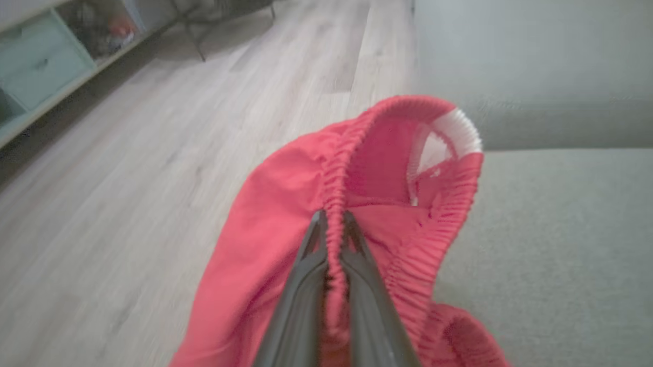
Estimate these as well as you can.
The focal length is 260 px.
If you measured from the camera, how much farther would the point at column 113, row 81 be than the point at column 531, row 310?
166.4 centimeters
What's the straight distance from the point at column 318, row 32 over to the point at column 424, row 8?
100.9 centimeters
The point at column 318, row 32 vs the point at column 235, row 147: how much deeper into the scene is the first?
67.1 centimeters
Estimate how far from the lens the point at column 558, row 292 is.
16.3 centimeters
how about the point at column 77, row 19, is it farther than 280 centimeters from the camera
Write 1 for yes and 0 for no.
0
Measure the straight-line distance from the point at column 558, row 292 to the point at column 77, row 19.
257.4 centimeters
